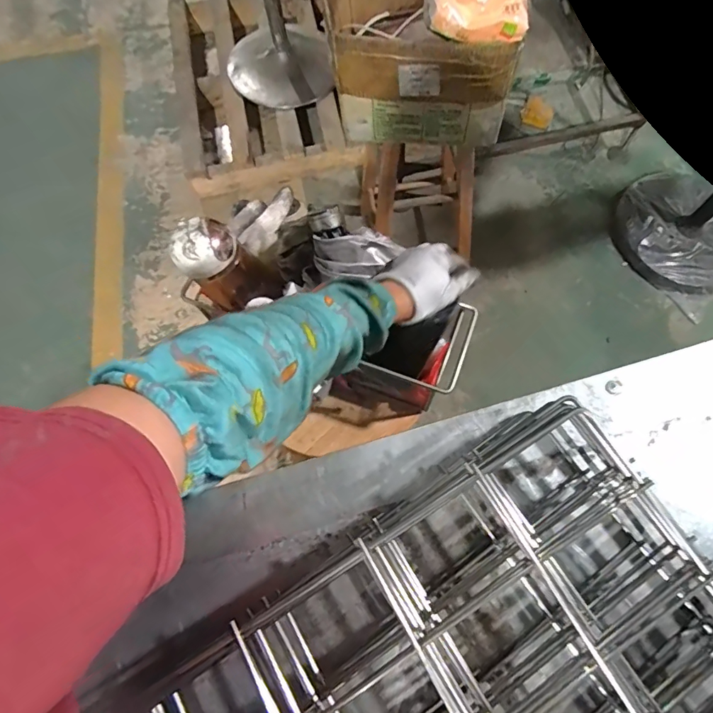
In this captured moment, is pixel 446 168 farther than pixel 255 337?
Yes

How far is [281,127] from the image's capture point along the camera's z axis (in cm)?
150.3

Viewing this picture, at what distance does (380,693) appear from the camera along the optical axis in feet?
0.909

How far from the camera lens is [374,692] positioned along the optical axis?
0.279m

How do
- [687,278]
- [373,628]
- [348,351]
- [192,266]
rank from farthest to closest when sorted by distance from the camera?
1. [687,278]
2. [192,266]
3. [348,351]
4. [373,628]

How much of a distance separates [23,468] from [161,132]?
5.777ft

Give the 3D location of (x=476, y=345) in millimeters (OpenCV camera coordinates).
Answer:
(349, -32, 1267)

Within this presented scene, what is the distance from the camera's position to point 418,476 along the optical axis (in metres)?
0.316

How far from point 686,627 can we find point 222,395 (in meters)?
0.328

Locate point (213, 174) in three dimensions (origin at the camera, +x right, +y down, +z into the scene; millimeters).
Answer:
(-441, -569, 1444)

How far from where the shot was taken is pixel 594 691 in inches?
10.42

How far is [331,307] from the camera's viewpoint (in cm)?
37.9

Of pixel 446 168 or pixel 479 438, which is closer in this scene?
pixel 479 438

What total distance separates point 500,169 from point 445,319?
1127 mm

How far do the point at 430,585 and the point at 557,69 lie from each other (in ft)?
6.077

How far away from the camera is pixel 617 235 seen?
4.290 feet

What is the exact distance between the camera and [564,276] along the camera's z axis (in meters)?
1.290

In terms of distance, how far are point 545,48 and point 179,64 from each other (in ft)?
4.176

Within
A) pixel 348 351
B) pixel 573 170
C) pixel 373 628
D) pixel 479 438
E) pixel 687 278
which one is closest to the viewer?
pixel 373 628

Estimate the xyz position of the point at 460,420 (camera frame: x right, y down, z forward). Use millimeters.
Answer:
(77, 47, 326)

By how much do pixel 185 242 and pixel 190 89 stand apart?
142.3cm

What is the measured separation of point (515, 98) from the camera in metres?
1.536

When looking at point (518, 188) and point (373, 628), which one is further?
point (518, 188)
